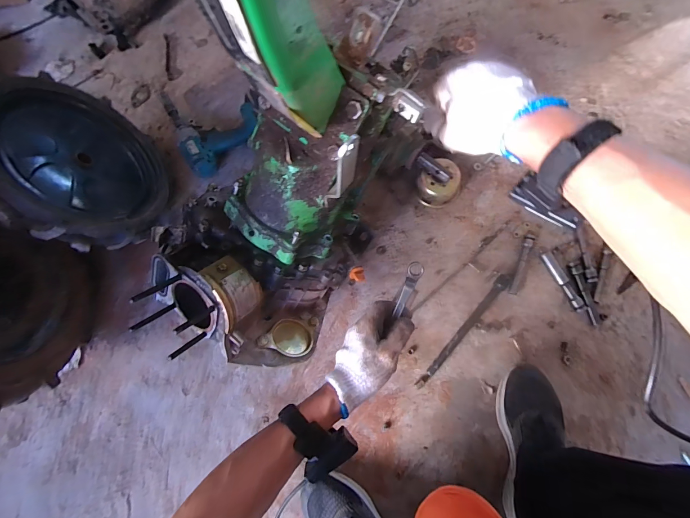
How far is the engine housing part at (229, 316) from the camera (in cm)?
52.3
